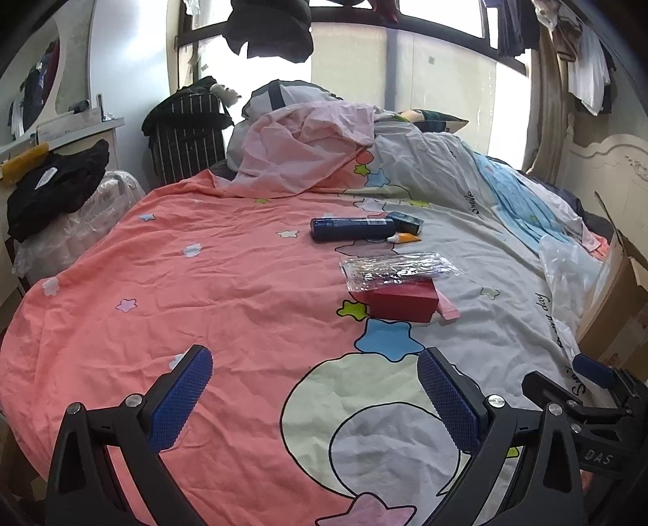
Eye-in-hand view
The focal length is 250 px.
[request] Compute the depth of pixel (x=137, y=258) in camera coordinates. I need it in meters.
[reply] Maybe 0.325 m.
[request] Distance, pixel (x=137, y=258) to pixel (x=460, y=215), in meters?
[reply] Just about 0.652 m.
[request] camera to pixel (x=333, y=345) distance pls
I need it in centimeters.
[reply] Depth: 23.1 cm.
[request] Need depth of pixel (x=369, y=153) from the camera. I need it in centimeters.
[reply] Estimated at 55.9 cm.
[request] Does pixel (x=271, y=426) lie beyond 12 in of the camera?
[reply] No
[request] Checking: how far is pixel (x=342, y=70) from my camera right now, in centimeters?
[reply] Maybe 101.6 cm.
